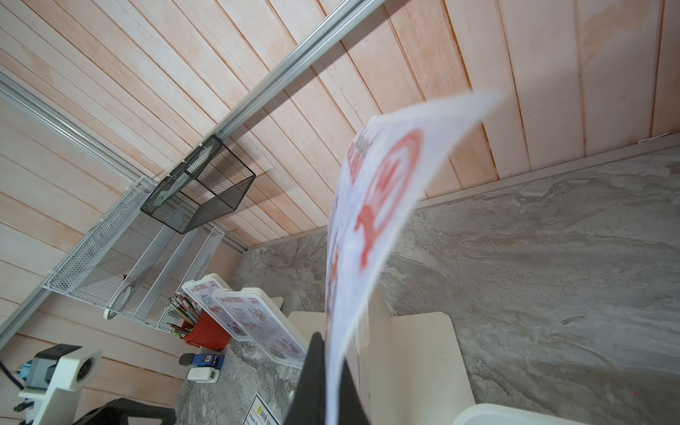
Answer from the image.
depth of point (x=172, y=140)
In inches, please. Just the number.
26.2
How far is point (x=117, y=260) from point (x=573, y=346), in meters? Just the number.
1.035
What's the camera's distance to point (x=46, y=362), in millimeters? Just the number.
240
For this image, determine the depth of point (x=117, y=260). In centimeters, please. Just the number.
73.0
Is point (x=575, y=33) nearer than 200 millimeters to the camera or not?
No
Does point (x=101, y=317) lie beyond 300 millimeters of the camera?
Yes
